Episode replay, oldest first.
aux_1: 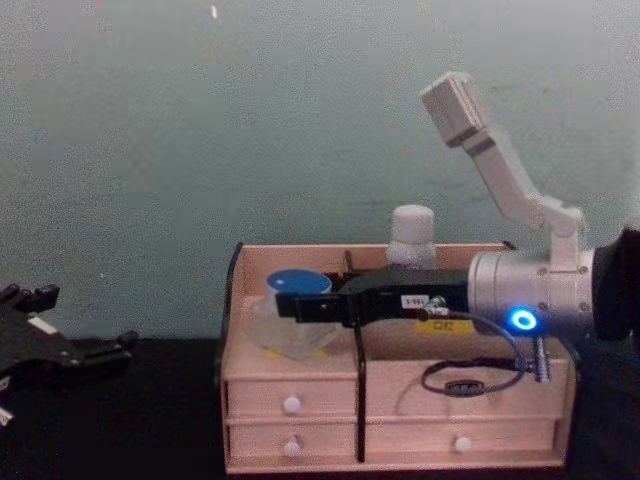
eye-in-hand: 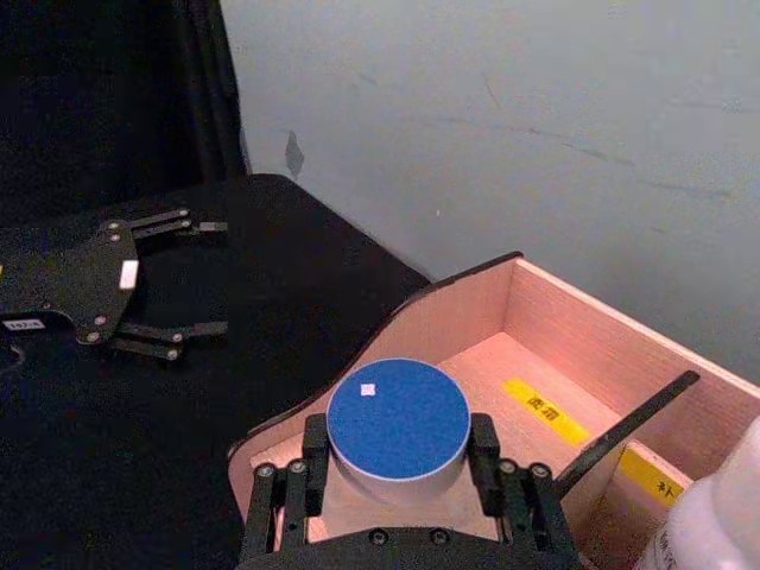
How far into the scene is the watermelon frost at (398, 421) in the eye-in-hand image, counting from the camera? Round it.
0.15 metres
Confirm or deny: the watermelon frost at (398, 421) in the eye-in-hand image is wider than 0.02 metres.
Yes
